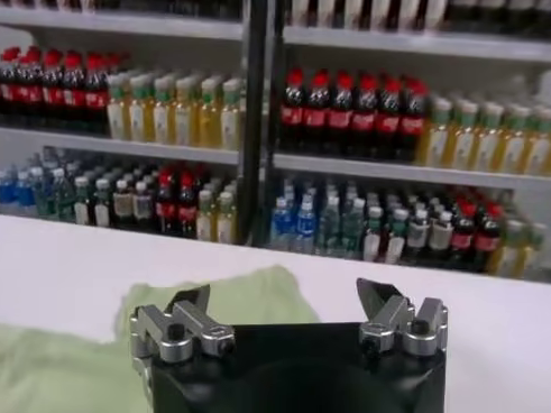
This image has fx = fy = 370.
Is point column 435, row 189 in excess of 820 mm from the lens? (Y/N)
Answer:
Y
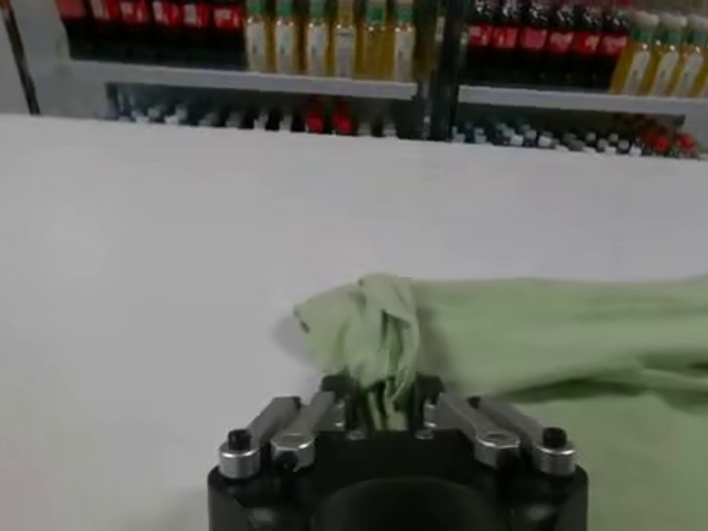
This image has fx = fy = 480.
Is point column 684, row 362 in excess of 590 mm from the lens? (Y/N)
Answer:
N
